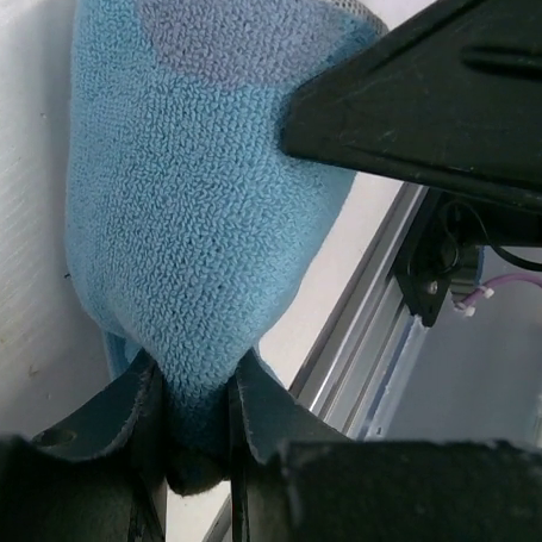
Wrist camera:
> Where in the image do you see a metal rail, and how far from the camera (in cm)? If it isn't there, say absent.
x=378, y=316, 30 centimetres
